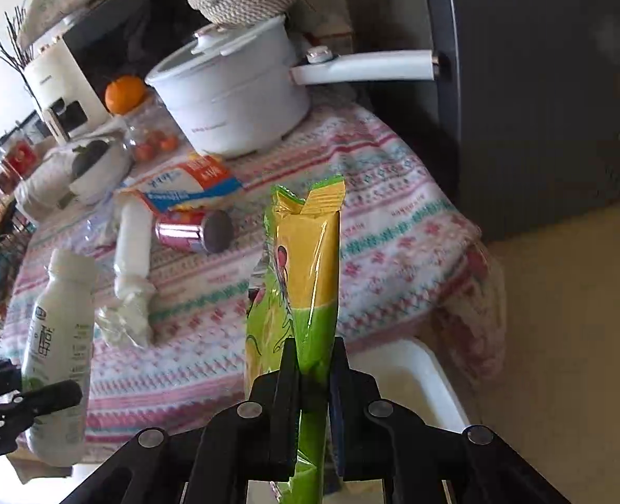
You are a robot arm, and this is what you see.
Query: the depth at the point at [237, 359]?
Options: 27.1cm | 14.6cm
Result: 27.1cm
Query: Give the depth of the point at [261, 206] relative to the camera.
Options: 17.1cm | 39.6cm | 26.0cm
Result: 39.6cm
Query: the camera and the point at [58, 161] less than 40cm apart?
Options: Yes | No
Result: No
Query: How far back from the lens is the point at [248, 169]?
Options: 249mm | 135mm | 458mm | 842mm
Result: 458mm
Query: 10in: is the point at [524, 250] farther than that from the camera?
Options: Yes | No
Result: Yes
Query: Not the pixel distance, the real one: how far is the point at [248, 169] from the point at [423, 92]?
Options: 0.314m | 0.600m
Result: 0.314m
